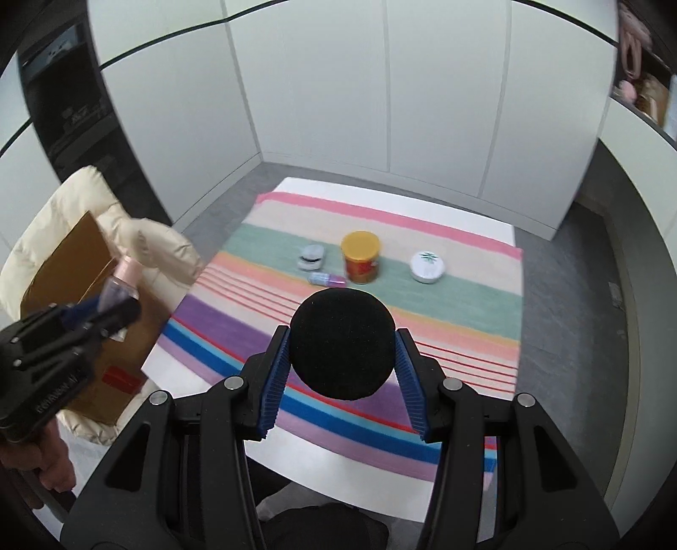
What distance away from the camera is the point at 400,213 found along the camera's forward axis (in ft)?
1.64

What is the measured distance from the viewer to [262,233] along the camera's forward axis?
50.2 cm

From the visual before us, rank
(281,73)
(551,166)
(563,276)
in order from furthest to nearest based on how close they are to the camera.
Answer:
(281,73), (563,276), (551,166)

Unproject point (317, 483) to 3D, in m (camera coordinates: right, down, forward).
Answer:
(-0.026, 0.262, 0.233)

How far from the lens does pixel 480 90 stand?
0.71 metres

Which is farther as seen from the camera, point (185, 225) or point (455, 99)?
point (185, 225)

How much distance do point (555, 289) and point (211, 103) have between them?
75.68 inches

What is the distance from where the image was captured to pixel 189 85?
0.92 m

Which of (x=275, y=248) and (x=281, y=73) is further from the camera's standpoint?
(x=281, y=73)

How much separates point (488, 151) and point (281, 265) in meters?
0.98

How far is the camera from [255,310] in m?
0.39

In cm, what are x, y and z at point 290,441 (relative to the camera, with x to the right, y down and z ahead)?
(-6.1, 22.0, 26.9)

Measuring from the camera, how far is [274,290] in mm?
415

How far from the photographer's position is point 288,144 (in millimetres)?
1418

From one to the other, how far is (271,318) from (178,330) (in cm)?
17.4

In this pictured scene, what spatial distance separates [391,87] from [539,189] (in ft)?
2.55

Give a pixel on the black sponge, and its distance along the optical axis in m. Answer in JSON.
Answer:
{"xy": [342, 343], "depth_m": 0.115}

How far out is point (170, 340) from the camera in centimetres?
36.4
